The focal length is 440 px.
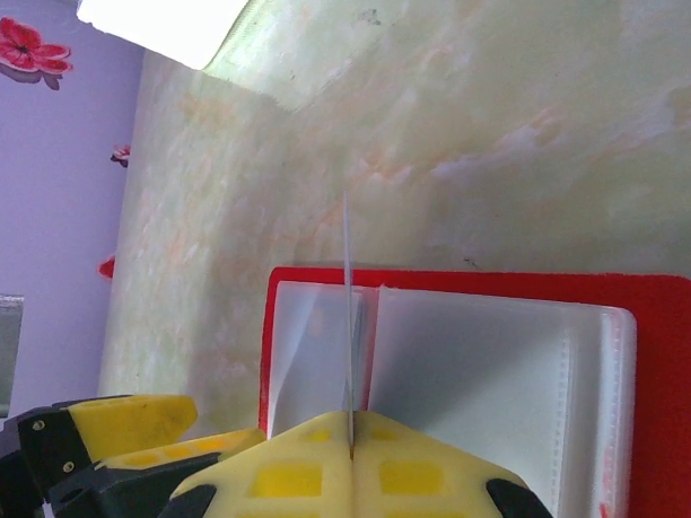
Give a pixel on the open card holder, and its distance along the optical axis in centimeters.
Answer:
(487, 387), 10.4 centimeters

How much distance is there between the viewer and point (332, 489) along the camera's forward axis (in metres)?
0.063

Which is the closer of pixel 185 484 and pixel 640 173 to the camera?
pixel 185 484

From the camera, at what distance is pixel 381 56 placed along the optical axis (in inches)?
6.74

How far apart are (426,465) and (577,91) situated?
0.303ft

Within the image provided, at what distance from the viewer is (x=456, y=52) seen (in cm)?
14.0

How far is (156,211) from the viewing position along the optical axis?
0.420 m

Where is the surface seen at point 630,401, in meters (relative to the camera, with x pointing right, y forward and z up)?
(0.054, 0.082, -0.027)

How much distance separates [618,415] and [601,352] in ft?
0.039

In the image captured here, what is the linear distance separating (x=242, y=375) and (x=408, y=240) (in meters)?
0.126

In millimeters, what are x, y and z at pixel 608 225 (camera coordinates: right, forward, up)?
(57, 96, 7)

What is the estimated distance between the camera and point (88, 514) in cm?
12.4

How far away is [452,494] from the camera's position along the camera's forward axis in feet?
0.201

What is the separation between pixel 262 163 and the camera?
0.800ft

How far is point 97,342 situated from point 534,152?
65.7 centimetres

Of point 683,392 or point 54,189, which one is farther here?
point 54,189

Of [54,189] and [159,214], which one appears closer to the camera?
[159,214]

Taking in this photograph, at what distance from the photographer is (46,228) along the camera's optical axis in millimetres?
598
